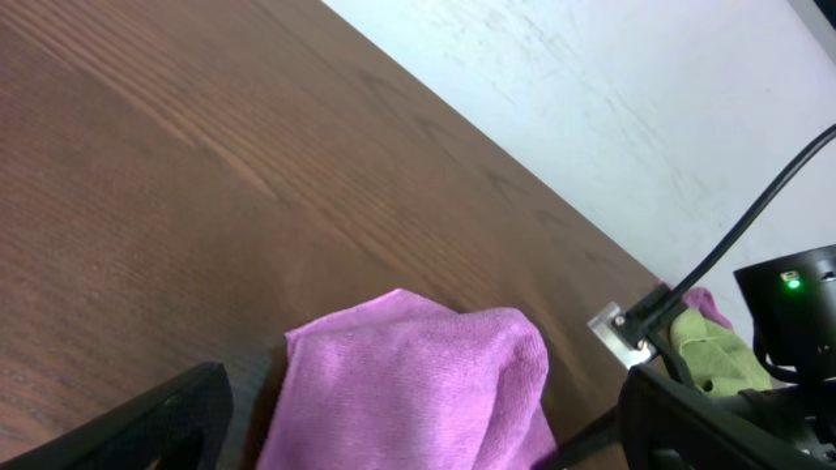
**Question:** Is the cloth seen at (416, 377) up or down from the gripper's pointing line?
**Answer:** down

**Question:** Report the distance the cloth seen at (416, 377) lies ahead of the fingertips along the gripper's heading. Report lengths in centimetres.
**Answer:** 9.1

